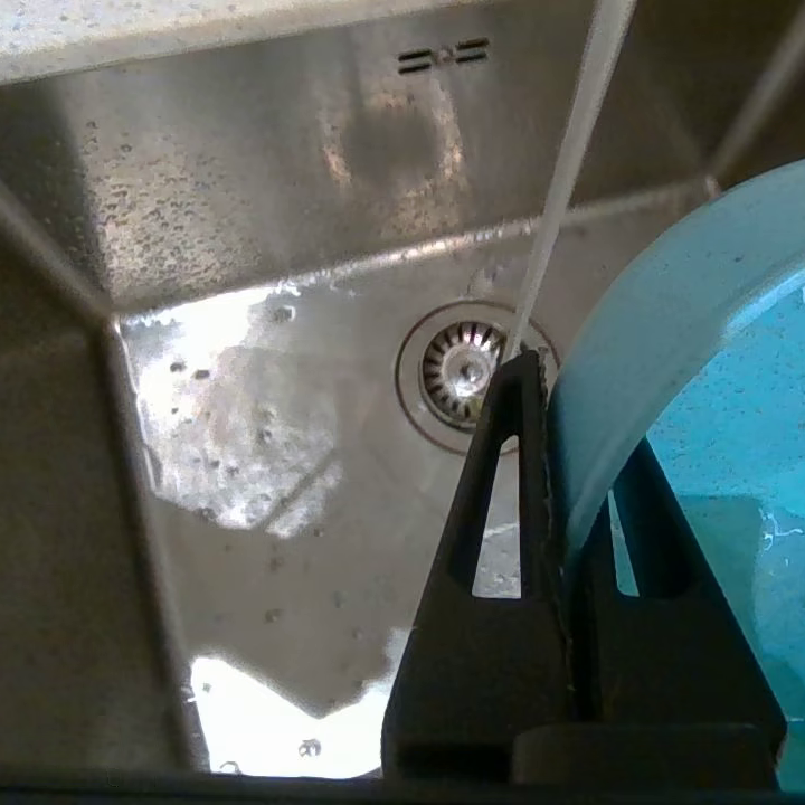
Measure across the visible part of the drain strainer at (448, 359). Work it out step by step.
True size ≈ 10.0 cm
Endpoints: (422, 432), (469, 302)
Size in pixels = √((469 - 422)² + (432 - 302)²) = 138 px
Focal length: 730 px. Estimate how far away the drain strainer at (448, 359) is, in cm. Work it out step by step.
Depth = focal length · true size / size in pixels = 730 · 10.0 / 138 = 52.9 cm
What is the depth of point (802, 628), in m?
0.164
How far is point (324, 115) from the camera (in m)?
0.382
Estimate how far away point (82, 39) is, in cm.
31.4
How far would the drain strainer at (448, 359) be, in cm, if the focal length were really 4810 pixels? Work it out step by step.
Depth = focal length · true size / size in pixels = 4810 · 10.0 / 138 = 348.6 cm
